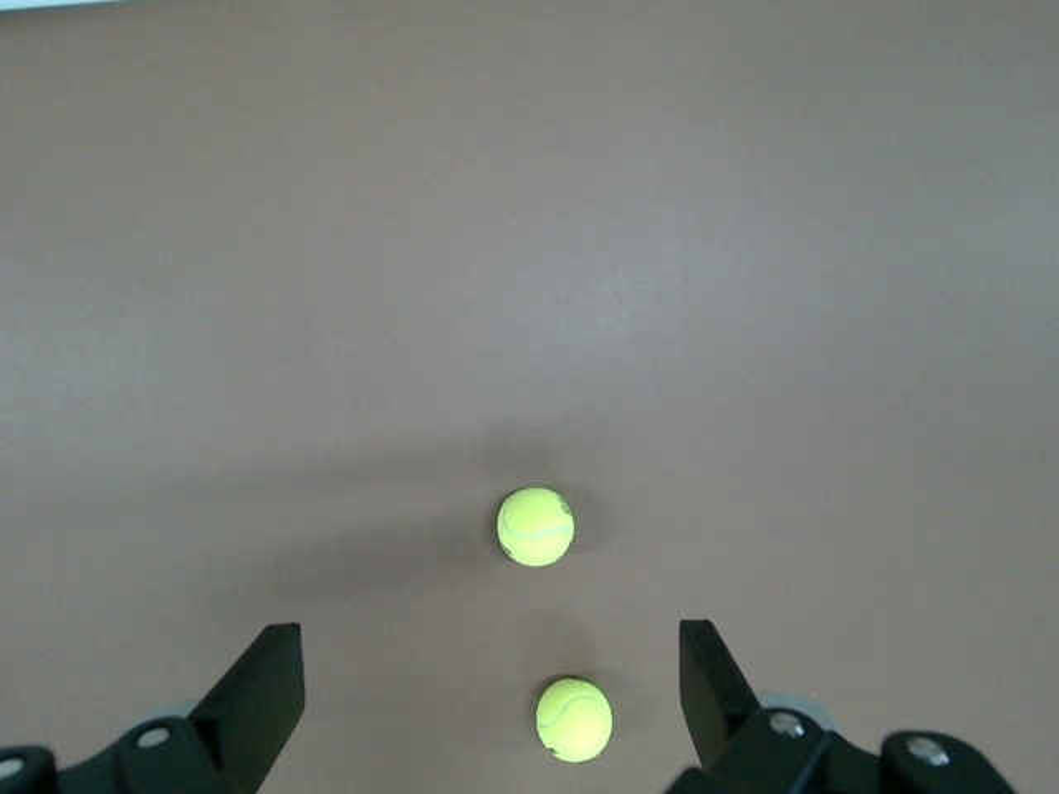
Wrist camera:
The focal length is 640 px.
From this photo, how wide is the tennis ball at (535, 521)?
A: 0.7 in
B: 2.5 in
C: 1.6 in
D: 1.0 in

B

Tell me the distance from the camera to the tennis ball at (535, 521).
A: 31.4 in
B: 46.7 in
C: 21.1 in
D: 14.2 in

C

